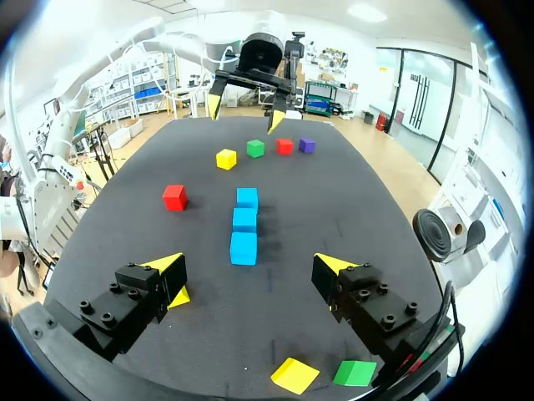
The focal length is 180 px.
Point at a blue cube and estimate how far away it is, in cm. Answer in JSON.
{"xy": [244, 244], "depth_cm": 19.7}
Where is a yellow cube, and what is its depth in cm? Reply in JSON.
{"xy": [227, 158], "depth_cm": 34.7}
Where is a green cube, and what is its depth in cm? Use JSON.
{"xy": [254, 146], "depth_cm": 38.9}
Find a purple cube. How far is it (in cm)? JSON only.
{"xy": [306, 145], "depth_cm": 42.0}
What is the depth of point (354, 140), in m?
2.554
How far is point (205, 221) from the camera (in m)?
0.257
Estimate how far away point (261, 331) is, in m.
0.144
